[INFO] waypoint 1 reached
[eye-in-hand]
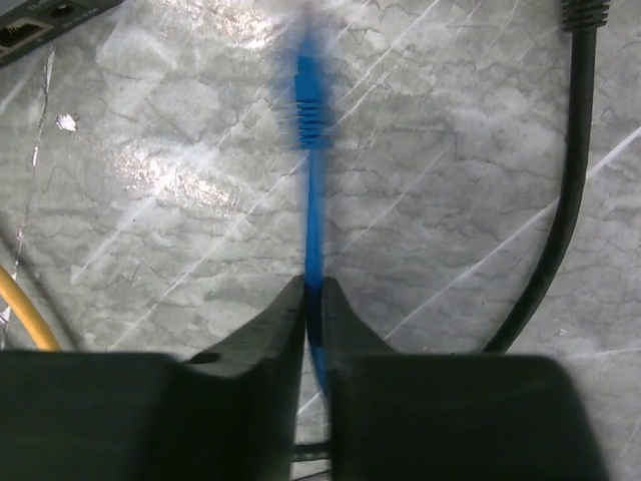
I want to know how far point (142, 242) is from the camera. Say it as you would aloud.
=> Fifteen centimetres.
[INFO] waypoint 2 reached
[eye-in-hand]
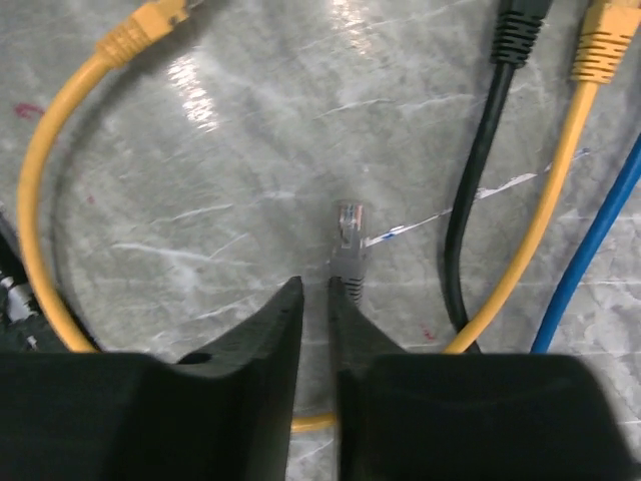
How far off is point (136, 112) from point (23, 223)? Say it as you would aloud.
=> Six centimetres.
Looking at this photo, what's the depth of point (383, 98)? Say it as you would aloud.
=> Fourteen centimetres.
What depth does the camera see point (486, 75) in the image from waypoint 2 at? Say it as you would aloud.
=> Fourteen centimetres.
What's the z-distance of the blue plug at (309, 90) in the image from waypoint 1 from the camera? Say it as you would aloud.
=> Thirteen centimetres.
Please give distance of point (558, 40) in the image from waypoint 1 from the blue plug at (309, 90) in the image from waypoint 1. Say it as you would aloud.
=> Eight centimetres.
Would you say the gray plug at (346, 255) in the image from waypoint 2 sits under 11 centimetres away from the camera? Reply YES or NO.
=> NO.
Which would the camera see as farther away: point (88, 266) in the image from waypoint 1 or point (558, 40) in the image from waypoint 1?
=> Point (88, 266) in the image from waypoint 1.
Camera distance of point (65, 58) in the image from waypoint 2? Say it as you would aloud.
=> Thirteen centimetres.
